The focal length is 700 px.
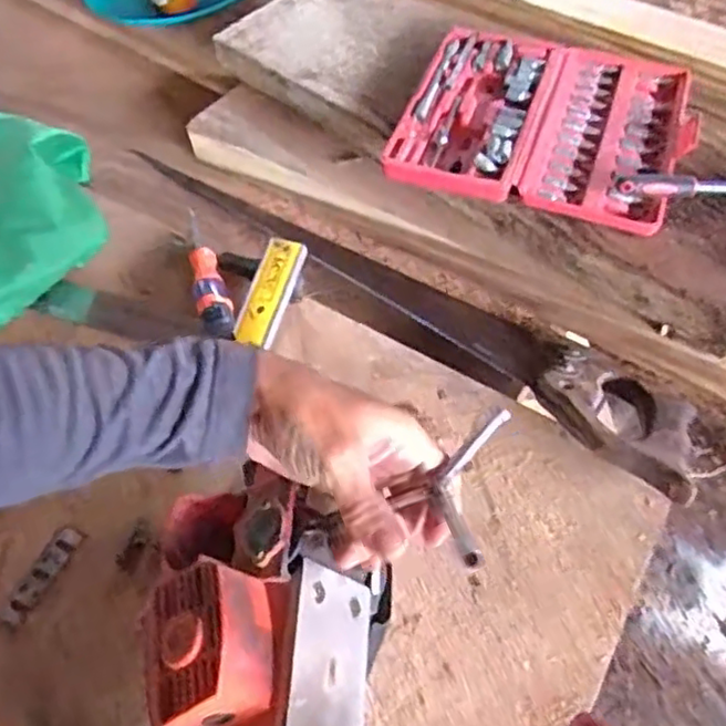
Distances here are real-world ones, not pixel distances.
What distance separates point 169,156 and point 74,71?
10.57 inches

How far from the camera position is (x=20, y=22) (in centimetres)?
106.9

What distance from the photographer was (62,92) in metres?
1.007

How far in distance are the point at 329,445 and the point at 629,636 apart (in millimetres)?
1192

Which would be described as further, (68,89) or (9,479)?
(68,89)

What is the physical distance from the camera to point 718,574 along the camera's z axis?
4.446 ft

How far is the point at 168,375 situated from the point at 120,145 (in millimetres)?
630

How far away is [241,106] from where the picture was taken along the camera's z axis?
842mm

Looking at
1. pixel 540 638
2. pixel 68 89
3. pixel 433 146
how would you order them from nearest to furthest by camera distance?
pixel 540 638
pixel 433 146
pixel 68 89

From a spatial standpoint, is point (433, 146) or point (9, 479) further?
point (433, 146)

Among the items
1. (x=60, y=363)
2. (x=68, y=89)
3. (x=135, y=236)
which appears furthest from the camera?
(x=68, y=89)

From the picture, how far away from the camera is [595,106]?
0.705 m

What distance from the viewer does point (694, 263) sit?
61.7 cm

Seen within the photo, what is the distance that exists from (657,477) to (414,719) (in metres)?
0.246

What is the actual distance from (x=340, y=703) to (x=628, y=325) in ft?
1.399

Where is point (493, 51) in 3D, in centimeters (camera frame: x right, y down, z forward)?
(13.8, -33.1, 74.5)

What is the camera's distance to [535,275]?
2.275ft

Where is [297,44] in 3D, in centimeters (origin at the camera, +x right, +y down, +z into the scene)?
(-7.8, -37.7, 83.1)

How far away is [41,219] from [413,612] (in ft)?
1.622

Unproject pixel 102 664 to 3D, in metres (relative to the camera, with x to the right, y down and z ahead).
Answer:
(-0.189, 0.219, 0.509)

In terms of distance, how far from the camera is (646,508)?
54.6 centimetres

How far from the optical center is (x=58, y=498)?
58.9 cm
